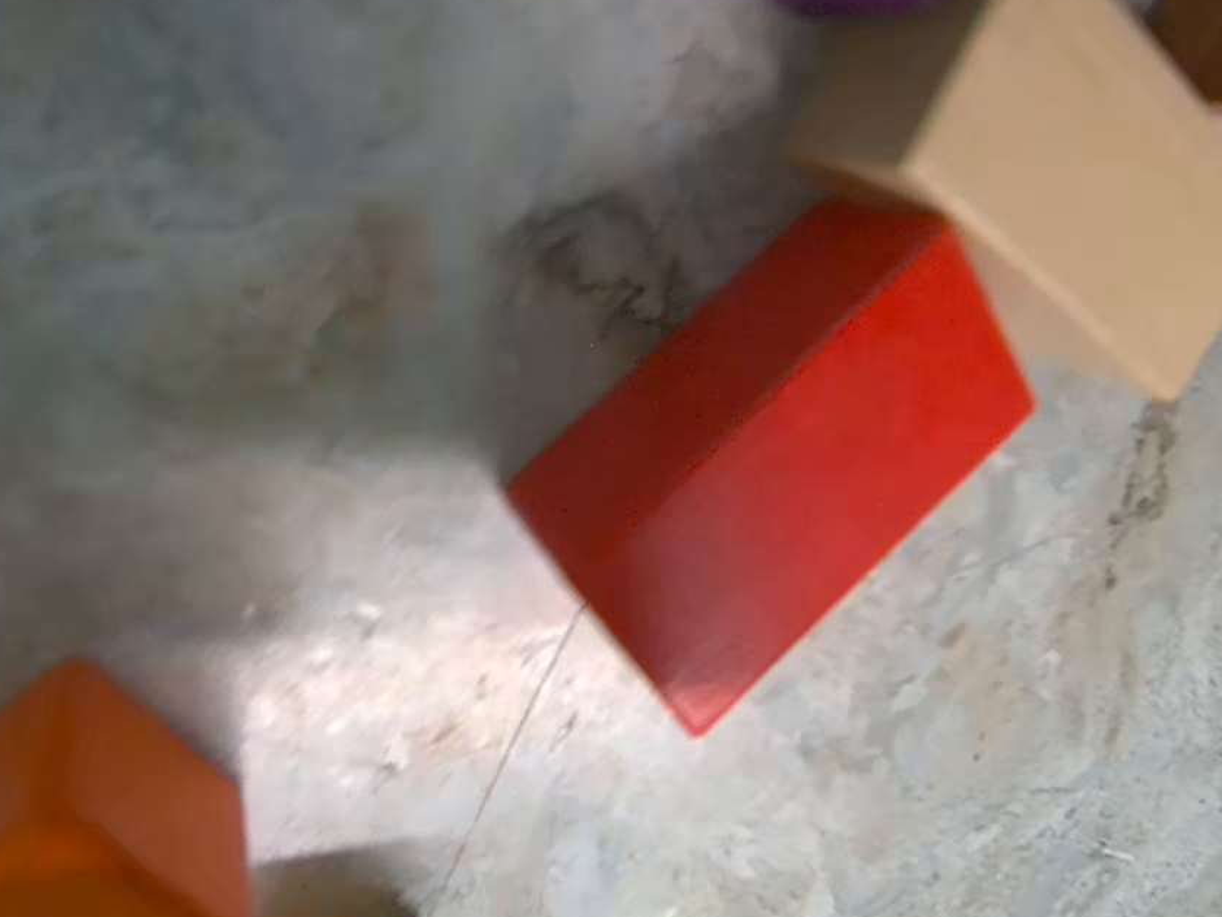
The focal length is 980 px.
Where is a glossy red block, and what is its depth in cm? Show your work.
Location: (714, 505)
Edges: (598, 615), (972, 275)
Size in pixels = √((972 - 598)² + (615 - 275)²) = 505 px
True size ≈ 5.7 cm
Depth = focal length · true size / size in pixels = 980 · 5.7 / 505 = 11.1 cm
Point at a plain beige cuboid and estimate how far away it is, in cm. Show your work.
Location: (1006, 110)
Edges: (971, 253), (1149, 37)
Size in pixels = √((1149 - 971)² + (253 - 37)²) = 280 px
True size ≈ 3.2 cm
Depth = focal length · true size / size in pixels = 980 · 3.2 / 280 = 11.2 cm
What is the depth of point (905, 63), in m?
0.114
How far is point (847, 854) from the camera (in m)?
0.179
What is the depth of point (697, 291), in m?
0.134
